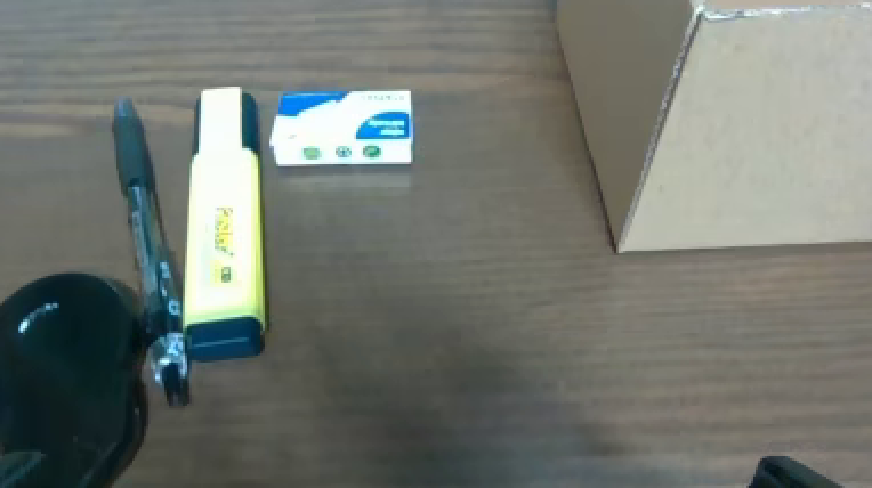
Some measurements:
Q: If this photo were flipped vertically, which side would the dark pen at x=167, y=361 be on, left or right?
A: left
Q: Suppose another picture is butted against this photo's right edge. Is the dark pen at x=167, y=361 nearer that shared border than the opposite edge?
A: no
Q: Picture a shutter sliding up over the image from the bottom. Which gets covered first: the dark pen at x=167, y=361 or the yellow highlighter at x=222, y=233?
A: the dark pen
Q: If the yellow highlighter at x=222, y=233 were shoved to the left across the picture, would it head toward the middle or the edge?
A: the edge
